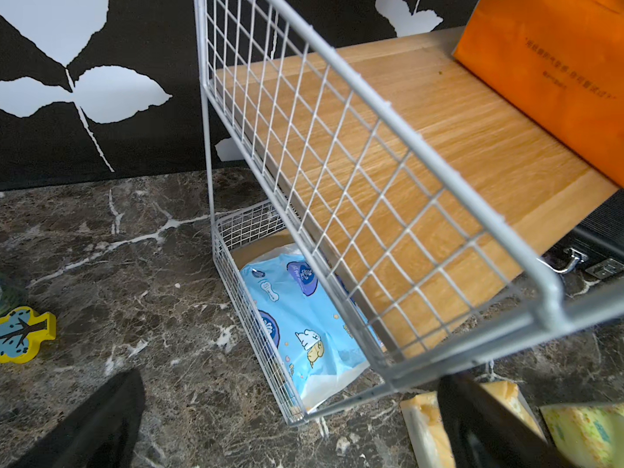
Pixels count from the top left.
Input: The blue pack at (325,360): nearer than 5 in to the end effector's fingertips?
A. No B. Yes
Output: A. No
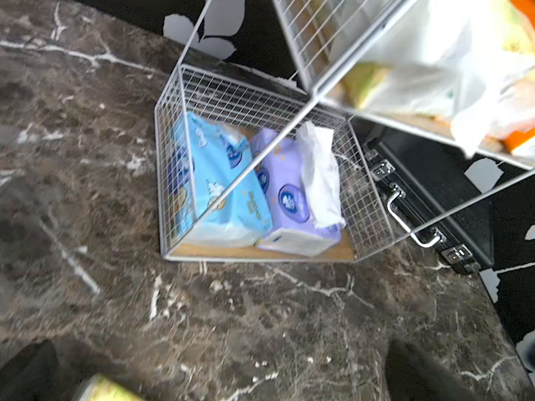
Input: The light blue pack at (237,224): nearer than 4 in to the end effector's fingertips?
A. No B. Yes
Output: A. No
